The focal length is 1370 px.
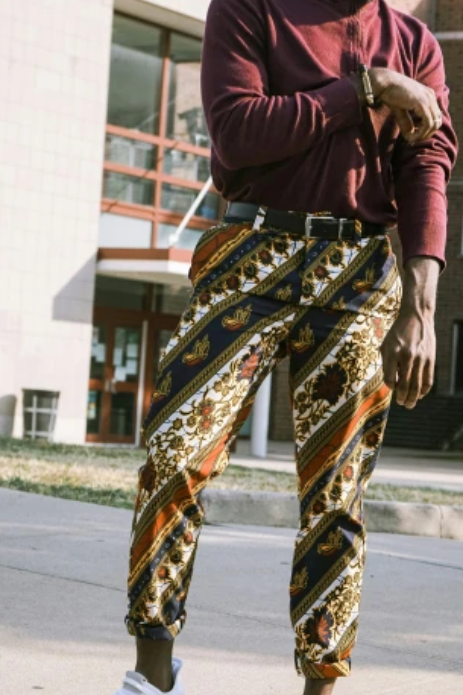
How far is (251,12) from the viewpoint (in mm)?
3139

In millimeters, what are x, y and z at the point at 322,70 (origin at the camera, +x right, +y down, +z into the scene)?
(211, -640, 3171)

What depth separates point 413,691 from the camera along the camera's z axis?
396 cm

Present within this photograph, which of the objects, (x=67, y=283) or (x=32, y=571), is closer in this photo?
(x=32, y=571)

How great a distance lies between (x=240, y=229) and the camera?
3093 millimetres

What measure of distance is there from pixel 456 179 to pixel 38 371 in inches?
602

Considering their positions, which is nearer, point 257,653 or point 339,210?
point 339,210

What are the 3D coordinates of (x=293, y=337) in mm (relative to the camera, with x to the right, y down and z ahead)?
(141, -22, 3096)

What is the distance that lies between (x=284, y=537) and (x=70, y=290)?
15214 millimetres

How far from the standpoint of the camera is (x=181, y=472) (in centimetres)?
293

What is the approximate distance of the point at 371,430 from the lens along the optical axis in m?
3.16

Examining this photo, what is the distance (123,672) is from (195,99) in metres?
21.3

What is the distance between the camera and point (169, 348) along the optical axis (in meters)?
3.05

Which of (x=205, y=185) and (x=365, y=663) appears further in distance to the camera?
(x=205, y=185)

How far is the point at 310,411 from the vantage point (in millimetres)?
3104

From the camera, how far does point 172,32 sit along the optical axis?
24536 millimetres

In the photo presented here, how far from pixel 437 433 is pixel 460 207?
19.0 feet

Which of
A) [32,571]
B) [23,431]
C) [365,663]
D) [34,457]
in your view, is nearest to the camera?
[365,663]

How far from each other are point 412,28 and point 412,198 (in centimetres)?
47

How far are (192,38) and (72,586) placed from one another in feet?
68.0

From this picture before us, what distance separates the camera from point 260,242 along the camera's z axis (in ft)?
10.0

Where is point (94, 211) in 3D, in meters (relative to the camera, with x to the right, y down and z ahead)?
(-2.23, -2.22, 22.56)

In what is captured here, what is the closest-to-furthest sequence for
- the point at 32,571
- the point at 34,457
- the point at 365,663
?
the point at 365,663 → the point at 32,571 → the point at 34,457
